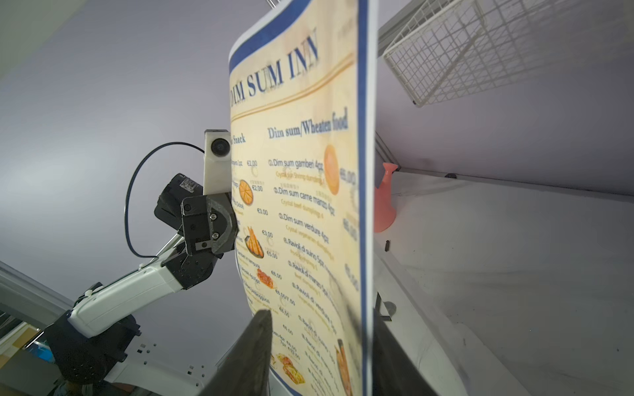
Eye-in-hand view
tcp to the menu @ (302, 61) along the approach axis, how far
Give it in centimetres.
3.5 cm
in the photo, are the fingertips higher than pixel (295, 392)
yes
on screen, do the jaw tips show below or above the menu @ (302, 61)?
below
